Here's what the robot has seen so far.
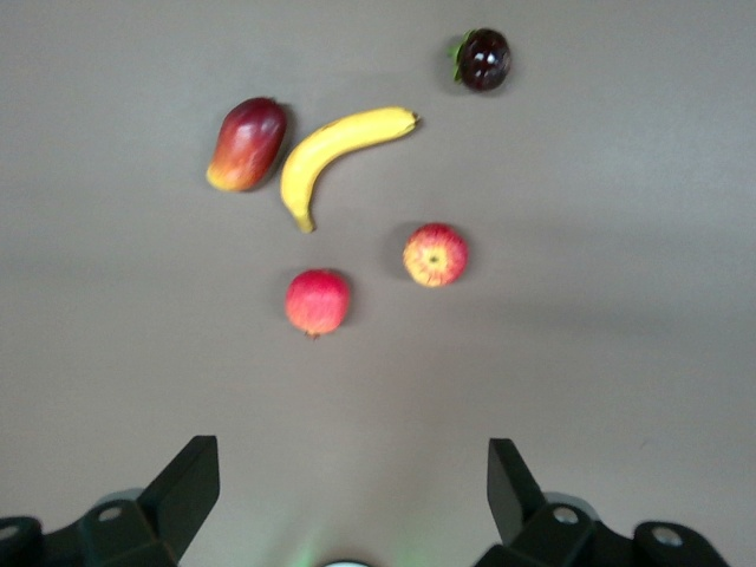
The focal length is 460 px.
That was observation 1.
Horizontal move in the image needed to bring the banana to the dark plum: right.
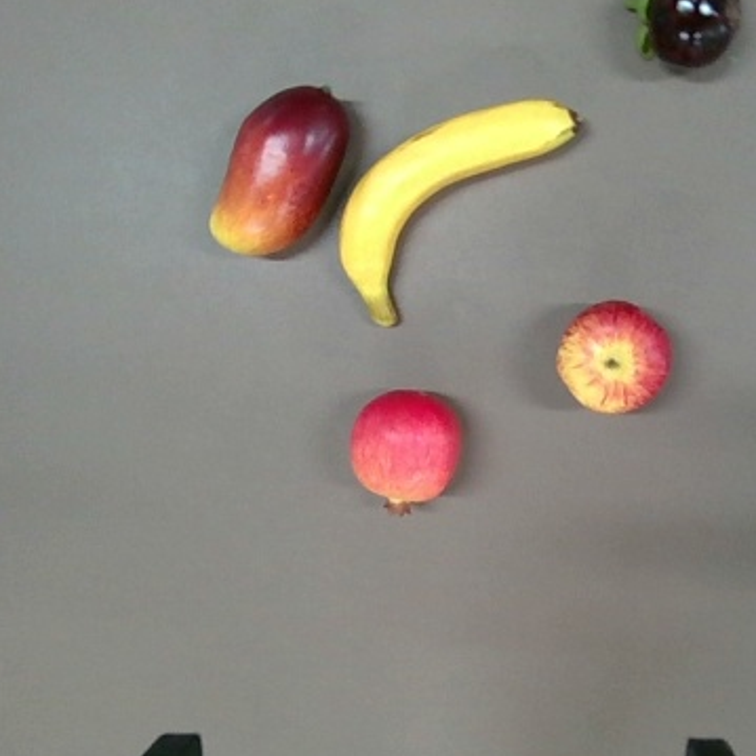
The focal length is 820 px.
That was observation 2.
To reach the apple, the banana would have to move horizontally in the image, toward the right.
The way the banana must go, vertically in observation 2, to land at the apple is down.
